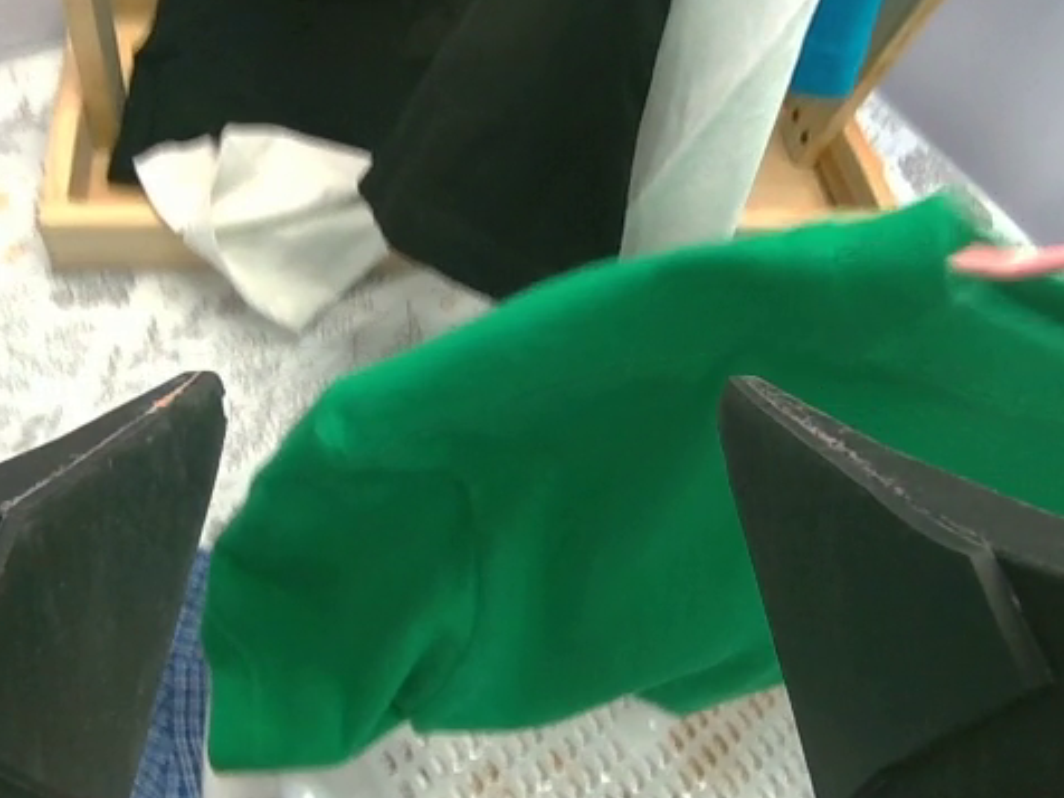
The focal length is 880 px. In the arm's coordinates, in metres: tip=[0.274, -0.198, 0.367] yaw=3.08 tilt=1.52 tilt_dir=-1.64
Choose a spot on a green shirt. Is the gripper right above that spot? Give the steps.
Green shirt: pixel (504, 593)
Spot straight below the gripper: (327, 740)
Error right in the image ≈ 0.032 m
Error up in the image ≈ 0.002 m
Image right, in the arm's axes = (cos(yaw), sin(yaw)) = (cos(3.08), sin(3.08)) = (-0.998, 0.062)
Image up, in the arm's axes = (-sin(yaw), cos(yaw)) = (-0.062, -0.998)
Move = error right × image right + error up × image up = 0.032 × (-0.998, 0.062) + 0.002 × (-0.062, -0.998) = (-0.032, 0.000) m
Target = tip + move = (0.274, -0.198) + (-0.032, 0.000) = (0.242, -0.198) m
Length of the move = √((-0.032)² + 0.000²) = 0.032 m
Lined up (within 0.02 m)? 0.032 ≥ 0.02, so no
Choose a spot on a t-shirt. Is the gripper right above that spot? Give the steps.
T-shirt: pixel (459, 30)
Spot straight below the gripper: (327, 740)
Error right in the image ≈ 0.010 m
Error up in the image ≈ 0.210 m
Image right, in the arm's axes = (cos(yaw), sin(yaw)) = (cos(3.08), sin(3.08)) = (-0.998, 0.062)
Image up, in the arm's axes = (-sin(yaw), cos(yaw)) = (-0.062, -0.998)
Move = error right × image right + error up × image up = 0.010 × (-0.998, 0.062) + 0.210 × (-0.062, -0.998) = (-0.023, -0.209) m
Target = tip + move = (0.274, -0.198) + (-0.023, -0.209) = (0.251, -0.407) m
Length of the move = √((-0.023)² + (-0.209)²) = 0.210 m
Lined up (within 0.02 m)? 0.210 ≥ 0.02, so no
